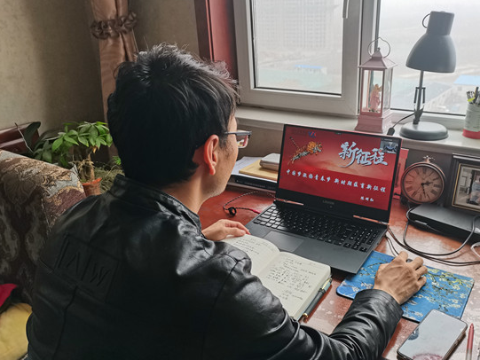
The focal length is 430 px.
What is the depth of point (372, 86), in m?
1.341
